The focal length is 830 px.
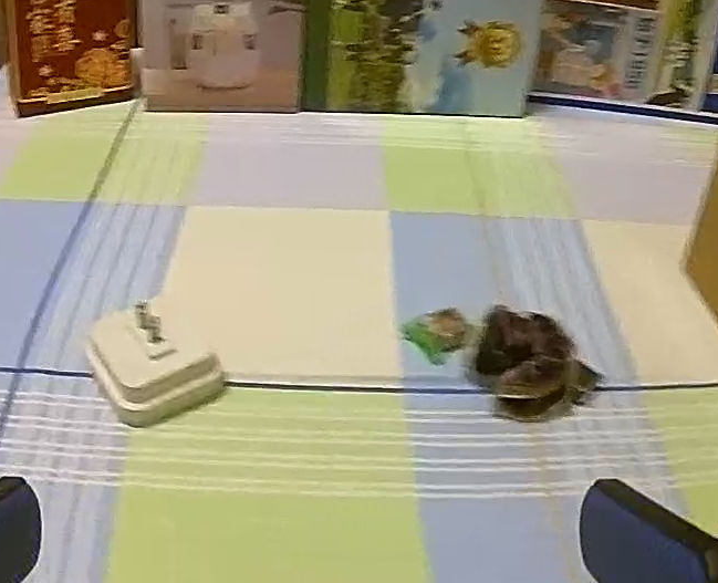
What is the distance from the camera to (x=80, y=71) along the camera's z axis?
0.67 m

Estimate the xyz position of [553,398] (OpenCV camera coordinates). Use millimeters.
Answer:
(111, 61, 461)

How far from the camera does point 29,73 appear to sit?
65.0cm

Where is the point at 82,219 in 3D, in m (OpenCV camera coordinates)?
(-0.196, -0.051, 0.564)

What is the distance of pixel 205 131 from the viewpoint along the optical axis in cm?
67.8

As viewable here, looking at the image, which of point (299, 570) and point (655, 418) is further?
point (655, 418)

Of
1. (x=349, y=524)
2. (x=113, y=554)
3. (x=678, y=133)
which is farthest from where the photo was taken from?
(x=678, y=133)

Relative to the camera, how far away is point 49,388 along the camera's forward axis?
1.446ft

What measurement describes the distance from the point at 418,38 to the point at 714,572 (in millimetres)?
639

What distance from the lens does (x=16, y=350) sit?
1.509 ft

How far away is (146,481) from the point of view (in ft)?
1.31

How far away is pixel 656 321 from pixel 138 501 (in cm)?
35.1

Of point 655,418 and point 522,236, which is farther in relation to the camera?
point 522,236

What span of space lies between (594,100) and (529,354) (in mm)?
409

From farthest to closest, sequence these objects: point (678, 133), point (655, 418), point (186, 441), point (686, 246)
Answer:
point (678, 133) → point (686, 246) → point (655, 418) → point (186, 441)

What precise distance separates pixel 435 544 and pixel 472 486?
4.4 centimetres

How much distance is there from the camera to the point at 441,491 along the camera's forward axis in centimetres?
41.3

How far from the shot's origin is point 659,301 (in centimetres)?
55.1

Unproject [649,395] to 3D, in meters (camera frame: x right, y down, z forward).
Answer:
(0.177, 0.063, 0.480)

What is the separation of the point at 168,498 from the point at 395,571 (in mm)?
117

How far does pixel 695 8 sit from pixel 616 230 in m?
0.27

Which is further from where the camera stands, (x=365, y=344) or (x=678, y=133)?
(x=678, y=133)

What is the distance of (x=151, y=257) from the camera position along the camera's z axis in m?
0.54
